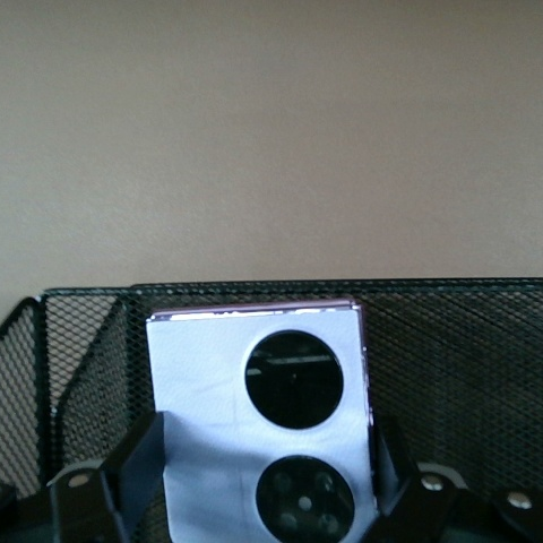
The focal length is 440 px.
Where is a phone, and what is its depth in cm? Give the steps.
Pixel: (265, 373)
Endpoints: (165, 431), (371, 419)
Span in pixels = √((371 - 165)² + (431 - 419)²) = 206 px
Real span ≈ 7.0 cm
Depth = focal length × real span / span in pixels = 440 × 7.0 / 206 = 15.0 cm
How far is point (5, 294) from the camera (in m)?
0.24
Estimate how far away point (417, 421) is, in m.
0.22
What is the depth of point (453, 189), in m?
0.22
